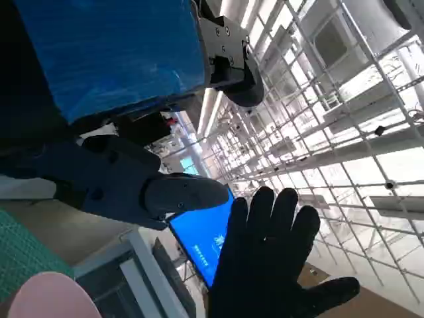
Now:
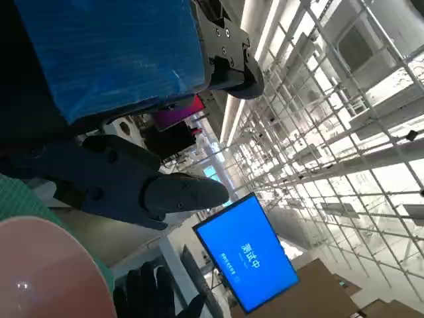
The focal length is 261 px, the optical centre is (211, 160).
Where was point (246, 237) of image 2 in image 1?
[220, 229]
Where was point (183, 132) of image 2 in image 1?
[158, 122]
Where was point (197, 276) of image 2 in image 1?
[169, 269]
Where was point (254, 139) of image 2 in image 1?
[232, 131]
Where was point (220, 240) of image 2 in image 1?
[193, 232]
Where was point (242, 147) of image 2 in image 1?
[219, 138]
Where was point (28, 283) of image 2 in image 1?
out of view
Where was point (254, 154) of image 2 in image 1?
[232, 145]
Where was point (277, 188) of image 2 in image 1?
[253, 180]
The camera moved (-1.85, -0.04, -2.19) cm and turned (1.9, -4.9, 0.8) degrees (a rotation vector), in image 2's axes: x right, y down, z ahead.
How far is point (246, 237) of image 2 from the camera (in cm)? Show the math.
Same point in image 1: (220, 229)
Lens distortion: small
With the camera's turn undone = (220, 229) rotated by (-1.9, 4.9, -0.8) degrees = (244, 239)
Disparity in x = 244 − 246 = -2 px, too small to triangulate
Depth ≈ 123.0 cm
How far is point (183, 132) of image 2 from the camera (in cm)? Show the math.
Same point in image 1: (158, 122)
Lens distortion: small
With the camera's turn undone = (158, 122) rotated by (-1.9, 4.9, -0.8) degrees = (181, 132)
Disparity in x = 181 − 183 = -2 px, too small to triangulate
Depth ≈ 177.8 cm
